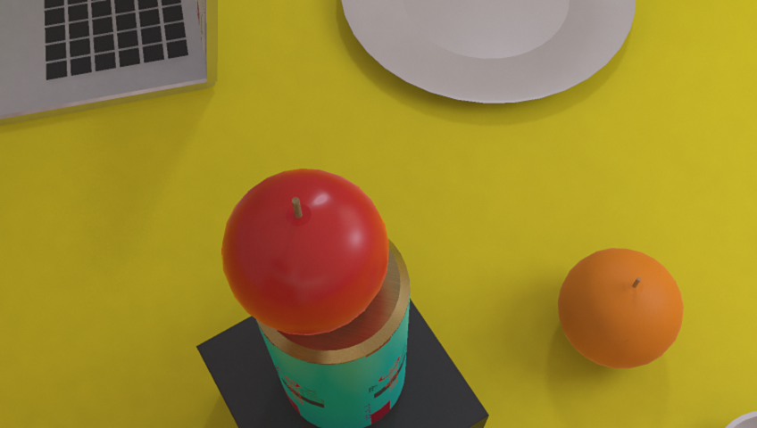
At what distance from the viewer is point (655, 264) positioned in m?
0.484

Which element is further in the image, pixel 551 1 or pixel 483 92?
pixel 551 1

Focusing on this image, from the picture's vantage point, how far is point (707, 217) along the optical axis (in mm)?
570

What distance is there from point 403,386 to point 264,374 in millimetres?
76

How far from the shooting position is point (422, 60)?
627mm

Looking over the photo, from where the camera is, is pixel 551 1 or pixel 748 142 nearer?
pixel 748 142

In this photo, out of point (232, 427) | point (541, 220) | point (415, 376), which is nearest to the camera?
point (415, 376)

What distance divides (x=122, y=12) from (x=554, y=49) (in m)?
0.353

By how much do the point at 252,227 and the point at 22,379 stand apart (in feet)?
1.062

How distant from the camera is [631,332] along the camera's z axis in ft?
1.526

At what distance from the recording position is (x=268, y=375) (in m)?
0.432

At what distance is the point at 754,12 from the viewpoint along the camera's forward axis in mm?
662

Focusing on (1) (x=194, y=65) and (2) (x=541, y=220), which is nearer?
(2) (x=541, y=220)

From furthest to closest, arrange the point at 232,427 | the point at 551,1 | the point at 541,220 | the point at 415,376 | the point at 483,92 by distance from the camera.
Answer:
the point at 551,1
the point at 483,92
the point at 541,220
the point at 232,427
the point at 415,376

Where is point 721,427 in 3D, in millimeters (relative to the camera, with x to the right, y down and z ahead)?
(216, 134, 499)

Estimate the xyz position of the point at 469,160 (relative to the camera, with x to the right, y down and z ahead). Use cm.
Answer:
(6.8, -4.1, 59.5)

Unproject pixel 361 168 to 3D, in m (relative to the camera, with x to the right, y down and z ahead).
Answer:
(-0.013, -0.034, 0.593)

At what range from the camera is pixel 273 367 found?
43.4 centimetres

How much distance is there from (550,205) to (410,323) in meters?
0.182

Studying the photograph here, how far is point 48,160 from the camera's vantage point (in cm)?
59.9

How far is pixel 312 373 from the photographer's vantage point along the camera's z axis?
0.326m

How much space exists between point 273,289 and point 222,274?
11.41 inches

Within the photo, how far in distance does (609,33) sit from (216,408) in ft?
1.361
